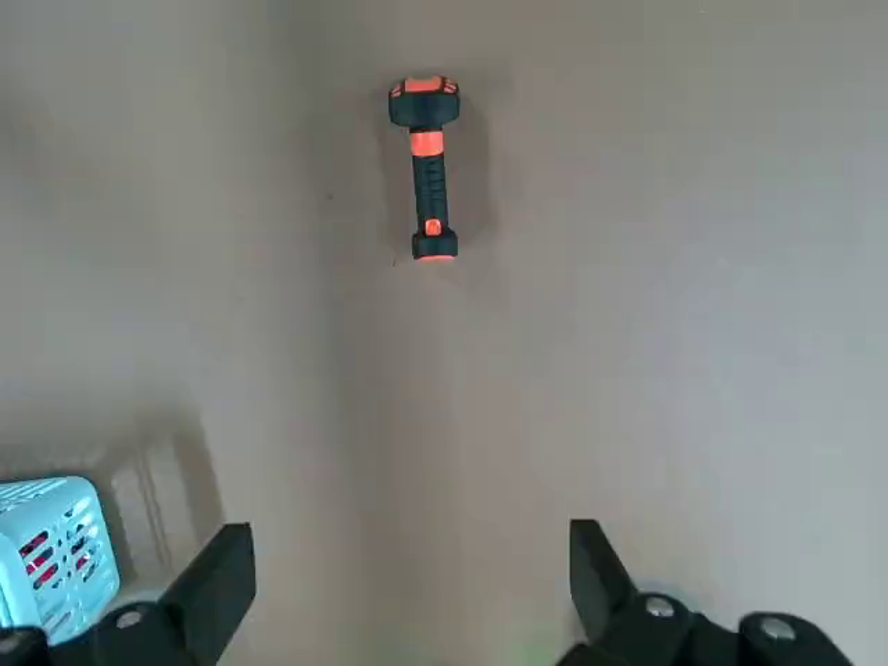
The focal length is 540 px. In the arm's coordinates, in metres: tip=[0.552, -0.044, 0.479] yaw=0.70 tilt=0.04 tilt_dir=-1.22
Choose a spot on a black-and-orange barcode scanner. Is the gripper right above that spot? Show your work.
Black-and-orange barcode scanner: pixel (423, 104)
Going straight down, the gripper lands at: (445, 318)
Gap right in the image ≈ -0.017 m
Gap up in the image ≈ 0.212 m
Image right, in the arm's axes = (cos(yaw), sin(yaw)) = (cos(0.70), sin(0.70)) = (0.765, 0.644)
Image up, in the arm's axes = (-sin(yaw), cos(yaw)) = (-0.644, 0.765)
Move = gap right × image right + gap up × image up = -0.017 × (0.765, 0.644) + 0.212 × (-0.644, 0.765) = (-0.150, 0.151) m
New position = tip + move = (0.552, -0.044) + (-0.150, 0.151) = (0.402, 0.107) m
Length of the move = √((-0.150)² + 0.151²) = 0.213 m
Lined up (within 0.02 m)? 0.213 ≥ 0.02, so no
